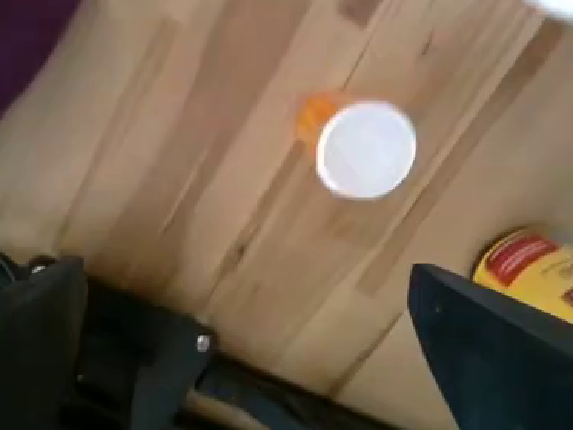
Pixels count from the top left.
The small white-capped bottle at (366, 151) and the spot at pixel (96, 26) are 15.7 centimetres apart.
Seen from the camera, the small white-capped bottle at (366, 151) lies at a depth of 24.2 centimetres.
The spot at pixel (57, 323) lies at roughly 8.4 centimetres from the camera.
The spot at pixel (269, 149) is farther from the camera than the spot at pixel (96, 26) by 4.7 centimetres.
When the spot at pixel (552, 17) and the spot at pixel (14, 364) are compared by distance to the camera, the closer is the spot at pixel (14, 364).
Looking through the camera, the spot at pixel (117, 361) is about 26.6 centimetres away.
